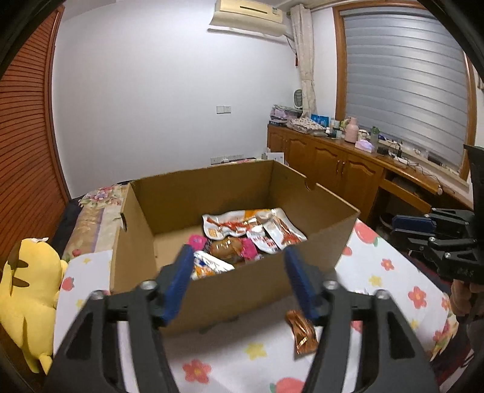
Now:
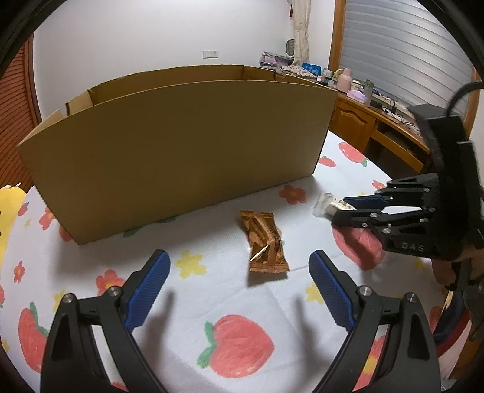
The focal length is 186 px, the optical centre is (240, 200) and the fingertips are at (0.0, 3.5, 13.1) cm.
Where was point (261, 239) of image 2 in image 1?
[302, 331]
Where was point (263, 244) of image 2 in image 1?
[304, 334]
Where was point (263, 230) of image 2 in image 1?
[303, 324]
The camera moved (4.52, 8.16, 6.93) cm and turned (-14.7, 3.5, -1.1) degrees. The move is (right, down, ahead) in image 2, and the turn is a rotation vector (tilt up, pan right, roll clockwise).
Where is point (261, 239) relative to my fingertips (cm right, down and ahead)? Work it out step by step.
Match in image 1: (302, 331)
Lens distortion: too large to triangulate
Estimated depth ≈ 14.8 cm
Right of the camera = (x - centre x) * depth / focal length = (261 - 240) * 14.8 / 186 = 1.7 cm
Down from the camera = (y - centre y) * depth / focal length = (239 - 200) * 14.8 / 186 = 3.1 cm
Offset = (right, down, depth) - fingertips = (1.7, 3.1, 14.8) - (0.0, 3.5, 13.1) = (1.7, -0.4, 1.7) cm
Would the fingertips close on that exact spot? no
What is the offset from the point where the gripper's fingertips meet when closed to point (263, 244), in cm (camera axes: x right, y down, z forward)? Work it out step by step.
Match in image 1: (304, 334)
Lens distortion: too large to triangulate
Estimated depth ≈ 14.5 cm
Right of the camera = (x - centre x) * depth / focal length = (263 - 240) * 14.5 / 186 = 1.8 cm
Down from the camera = (y - centre y) * depth / focal length = (244 - 200) * 14.5 / 186 = 3.4 cm
Offset = (right, down, depth) - fingertips = (1.8, 3.4, 14.5) - (0.0, 3.5, 13.1) = (1.8, -0.1, 1.4) cm
Would the fingertips close on that exact spot? maybe
